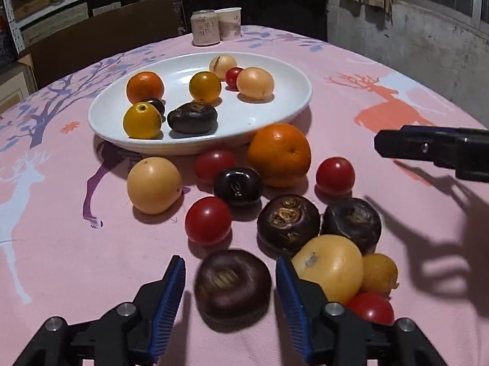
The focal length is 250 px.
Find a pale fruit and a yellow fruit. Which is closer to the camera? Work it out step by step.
Pale fruit: pixel (153, 179), depth ≈ 16.3 cm
Yellow fruit: pixel (142, 120), depth ≈ 20.7 cm
Comparison: 16.3 < 20.7
Closer: pale fruit
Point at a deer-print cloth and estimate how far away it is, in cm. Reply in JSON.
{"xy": [54, 238], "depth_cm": 16.8}
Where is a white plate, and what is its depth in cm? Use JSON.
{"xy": [239, 119], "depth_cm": 24.7}
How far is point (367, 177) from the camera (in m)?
0.19
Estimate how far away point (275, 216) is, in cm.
14.6
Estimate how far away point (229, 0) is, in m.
1.06
